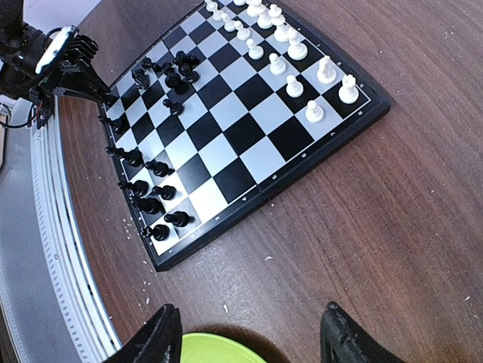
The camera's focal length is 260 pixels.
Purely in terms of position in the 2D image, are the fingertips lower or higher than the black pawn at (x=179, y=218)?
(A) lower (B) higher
A
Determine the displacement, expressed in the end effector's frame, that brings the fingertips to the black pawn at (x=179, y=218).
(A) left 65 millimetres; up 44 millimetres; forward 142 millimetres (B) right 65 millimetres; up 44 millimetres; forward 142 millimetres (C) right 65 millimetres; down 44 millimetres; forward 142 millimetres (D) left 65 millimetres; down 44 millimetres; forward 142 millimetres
D
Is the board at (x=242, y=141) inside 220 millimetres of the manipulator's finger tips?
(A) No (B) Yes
B
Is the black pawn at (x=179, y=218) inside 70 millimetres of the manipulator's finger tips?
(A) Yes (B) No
B
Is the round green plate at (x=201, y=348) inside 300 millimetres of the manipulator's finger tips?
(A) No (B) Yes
B
